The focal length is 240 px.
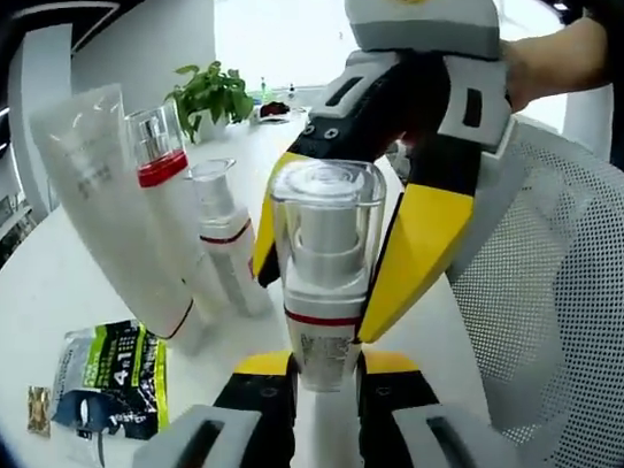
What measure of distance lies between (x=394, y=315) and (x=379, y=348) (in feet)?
0.369

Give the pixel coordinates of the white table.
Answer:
[30, 298]

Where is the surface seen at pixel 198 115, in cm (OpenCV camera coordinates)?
(-42.5, -43.9, 75.6)

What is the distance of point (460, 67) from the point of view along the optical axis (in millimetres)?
76

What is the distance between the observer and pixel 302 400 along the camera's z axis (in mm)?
130

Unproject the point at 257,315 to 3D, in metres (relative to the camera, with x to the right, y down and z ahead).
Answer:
(-0.044, 0.065, 0.185)

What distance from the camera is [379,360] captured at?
89 mm

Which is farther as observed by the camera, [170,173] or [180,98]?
[180,98]

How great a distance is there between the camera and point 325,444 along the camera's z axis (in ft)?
0.339

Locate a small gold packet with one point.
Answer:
(37, 408)

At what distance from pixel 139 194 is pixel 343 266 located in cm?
12.3

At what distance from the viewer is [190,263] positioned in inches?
6.37

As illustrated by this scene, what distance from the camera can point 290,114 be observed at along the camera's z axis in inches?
49.31

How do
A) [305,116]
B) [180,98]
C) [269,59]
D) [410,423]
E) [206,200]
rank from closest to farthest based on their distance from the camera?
1. [410,423]
2. [206,200]
3. [180,98]
4. [305,116]
5. [269,59]

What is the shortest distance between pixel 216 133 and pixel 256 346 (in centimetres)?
88.0

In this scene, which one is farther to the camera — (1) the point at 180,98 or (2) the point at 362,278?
(1) the point at 180,98

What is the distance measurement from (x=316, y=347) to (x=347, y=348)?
0.037 ft

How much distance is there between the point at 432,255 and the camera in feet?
0.197

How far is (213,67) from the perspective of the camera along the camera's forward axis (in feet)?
2.659
